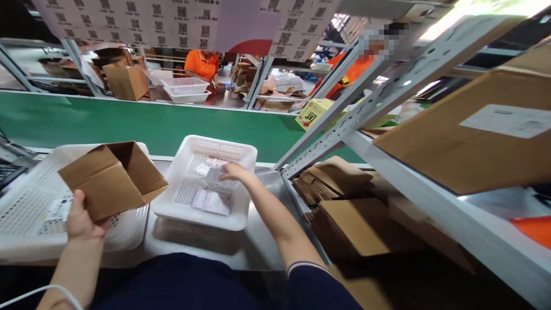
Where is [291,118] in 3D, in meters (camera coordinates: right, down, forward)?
(0.129, -0.454, 1.606)

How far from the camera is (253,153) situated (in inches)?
25.10

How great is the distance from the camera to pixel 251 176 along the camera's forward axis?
454mm

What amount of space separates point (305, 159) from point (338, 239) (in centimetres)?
39.3

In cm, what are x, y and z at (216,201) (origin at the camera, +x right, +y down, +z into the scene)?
(-21.6, 24.1, 56.0)

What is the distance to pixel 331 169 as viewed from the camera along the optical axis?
32.65 inches

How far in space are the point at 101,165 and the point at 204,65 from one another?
1844 mm

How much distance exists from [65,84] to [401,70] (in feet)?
7.93

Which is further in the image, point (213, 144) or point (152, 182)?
point (213, 144)

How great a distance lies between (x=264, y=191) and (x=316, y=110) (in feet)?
4.07

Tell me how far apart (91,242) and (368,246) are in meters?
0.72

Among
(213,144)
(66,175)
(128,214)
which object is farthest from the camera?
(213,144)

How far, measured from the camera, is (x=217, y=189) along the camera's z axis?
0.59m

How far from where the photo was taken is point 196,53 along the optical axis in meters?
1.29

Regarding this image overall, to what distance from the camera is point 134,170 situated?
0.24 meters

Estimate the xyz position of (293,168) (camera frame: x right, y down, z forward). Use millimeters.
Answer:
(79, 96, 914)

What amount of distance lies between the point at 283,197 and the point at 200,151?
1.784 ft

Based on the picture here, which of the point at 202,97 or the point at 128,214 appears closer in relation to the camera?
the point at 128,214

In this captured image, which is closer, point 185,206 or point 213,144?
point 185,206

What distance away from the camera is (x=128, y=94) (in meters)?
0.97

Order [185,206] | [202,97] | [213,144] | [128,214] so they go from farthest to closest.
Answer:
1. [202,97]
2. [213,144]
3. [185,206]
4. [128,214]

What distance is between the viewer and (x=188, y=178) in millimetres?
561

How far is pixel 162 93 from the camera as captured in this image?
141.4 cm
